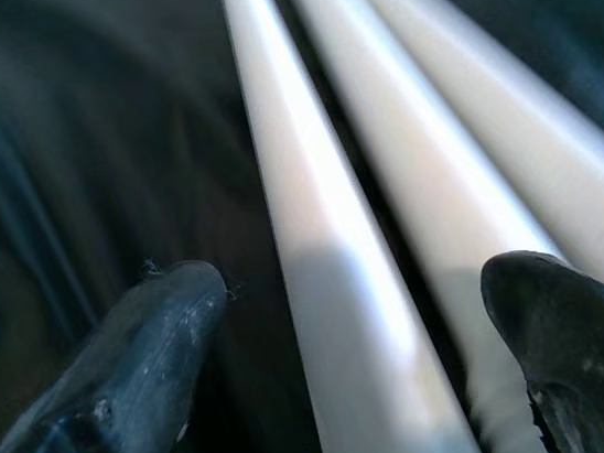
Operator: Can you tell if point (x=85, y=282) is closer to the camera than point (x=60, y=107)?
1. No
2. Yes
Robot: 2. Yes
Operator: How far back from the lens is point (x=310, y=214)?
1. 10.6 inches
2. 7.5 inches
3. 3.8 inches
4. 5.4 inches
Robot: 4. 5.4 inches
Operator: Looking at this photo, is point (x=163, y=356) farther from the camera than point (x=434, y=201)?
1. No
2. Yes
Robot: 1. No
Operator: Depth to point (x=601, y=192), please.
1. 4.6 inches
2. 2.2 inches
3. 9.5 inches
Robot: 1. 4.6 inches
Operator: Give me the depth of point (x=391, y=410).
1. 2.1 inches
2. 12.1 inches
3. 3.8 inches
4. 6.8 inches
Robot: 3. 3.8 inches
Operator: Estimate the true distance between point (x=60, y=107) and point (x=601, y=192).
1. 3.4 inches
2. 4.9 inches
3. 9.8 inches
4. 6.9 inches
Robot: 3. 9.8 inches
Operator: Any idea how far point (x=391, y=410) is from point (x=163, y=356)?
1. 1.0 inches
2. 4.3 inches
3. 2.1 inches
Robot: 3. 2.1 inches
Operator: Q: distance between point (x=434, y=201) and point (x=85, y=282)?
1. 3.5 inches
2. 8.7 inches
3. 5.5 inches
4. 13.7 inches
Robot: 3. 5.5 inches
